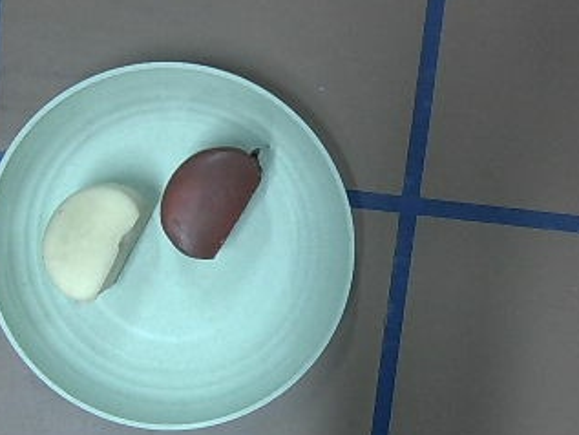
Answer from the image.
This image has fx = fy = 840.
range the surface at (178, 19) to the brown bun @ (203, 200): 0.107 m
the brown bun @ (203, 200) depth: 0.437 m
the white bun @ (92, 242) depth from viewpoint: 0.439 m
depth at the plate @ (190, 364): 0.483 m
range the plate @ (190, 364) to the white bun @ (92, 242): 0.095 m
